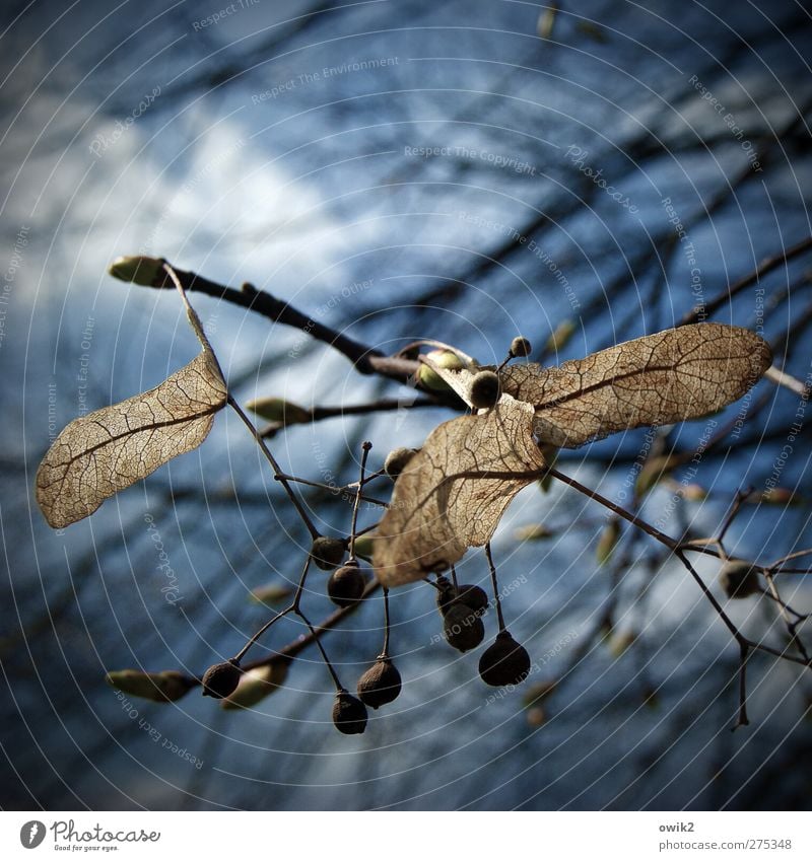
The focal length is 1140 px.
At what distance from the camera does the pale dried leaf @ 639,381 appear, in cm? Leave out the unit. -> 19.2
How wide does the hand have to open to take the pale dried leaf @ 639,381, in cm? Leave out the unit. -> 1.4
